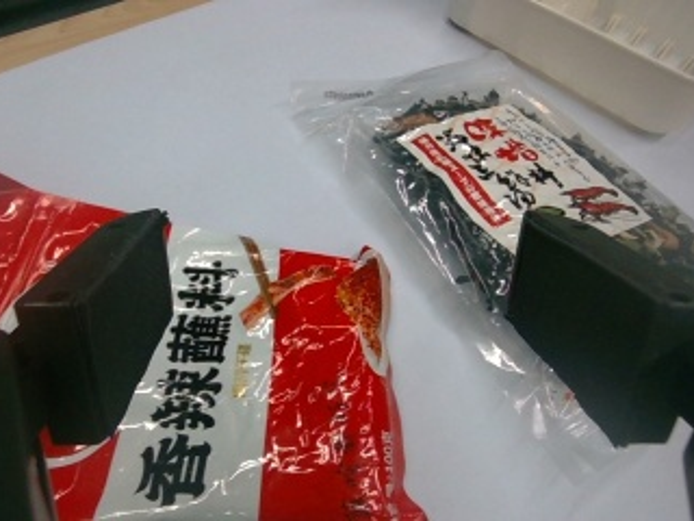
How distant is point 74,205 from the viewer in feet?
0.731

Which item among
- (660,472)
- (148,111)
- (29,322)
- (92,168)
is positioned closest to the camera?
(29,322)

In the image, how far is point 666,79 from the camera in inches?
13.24

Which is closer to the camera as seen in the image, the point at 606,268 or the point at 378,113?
the point at 606,268

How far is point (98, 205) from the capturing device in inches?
9.89

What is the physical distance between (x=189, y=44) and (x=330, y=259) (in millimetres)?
233

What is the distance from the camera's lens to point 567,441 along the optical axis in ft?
0.699

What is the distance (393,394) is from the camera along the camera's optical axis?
0.696 ft

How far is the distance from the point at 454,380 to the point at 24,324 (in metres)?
0.195

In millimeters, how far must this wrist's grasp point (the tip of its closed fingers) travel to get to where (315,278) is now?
122

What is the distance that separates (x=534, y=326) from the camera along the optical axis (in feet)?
0.327

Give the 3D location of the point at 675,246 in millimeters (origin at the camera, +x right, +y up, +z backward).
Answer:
(183, 8, -277)

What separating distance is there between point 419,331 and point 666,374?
0.165 m

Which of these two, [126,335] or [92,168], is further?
[92,168]

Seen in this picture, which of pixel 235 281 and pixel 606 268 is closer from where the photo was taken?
pixel 606 268

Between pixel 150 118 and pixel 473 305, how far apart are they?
0.232 m

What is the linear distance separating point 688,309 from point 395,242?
0.660ft

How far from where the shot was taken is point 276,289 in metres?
0.225

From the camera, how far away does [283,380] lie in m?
0.197

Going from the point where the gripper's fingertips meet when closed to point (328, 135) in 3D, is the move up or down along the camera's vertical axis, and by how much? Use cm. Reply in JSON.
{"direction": "up", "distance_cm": 7.6}

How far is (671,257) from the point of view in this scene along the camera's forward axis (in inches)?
10.59

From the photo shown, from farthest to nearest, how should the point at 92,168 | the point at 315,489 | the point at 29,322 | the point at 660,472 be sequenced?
the point at 92,168
the point at 660,472
the point at 315,489
the point at 29,322

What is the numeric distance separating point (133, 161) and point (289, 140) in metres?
0.098

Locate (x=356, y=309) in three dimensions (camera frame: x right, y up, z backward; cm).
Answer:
(0.4, -2.2, -21.7)

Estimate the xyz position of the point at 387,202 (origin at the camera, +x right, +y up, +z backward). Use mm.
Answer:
(23, 33, -277)

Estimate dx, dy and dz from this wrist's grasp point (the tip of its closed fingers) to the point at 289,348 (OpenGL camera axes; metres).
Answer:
(-0.022, -0.043, -0.099)

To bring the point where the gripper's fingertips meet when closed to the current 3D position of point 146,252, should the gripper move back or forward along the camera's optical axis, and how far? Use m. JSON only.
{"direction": "back", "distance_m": 0.020}
